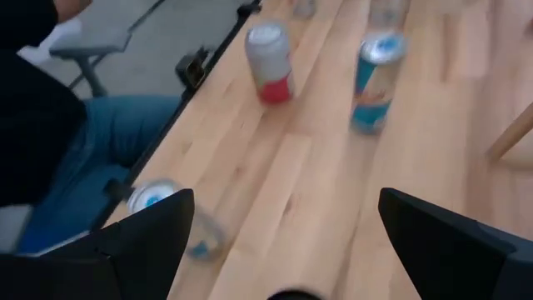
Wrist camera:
| true width of the can at <267, 46> | 59 mm |
| the can at <267, 46> length estimate | 126 mm |
| more remote of the can at <267, 46> and the dark shirt | the dark shirt |
| distance the dark shirt at <42, 108> to the can at <267, 46> | 511 mm |
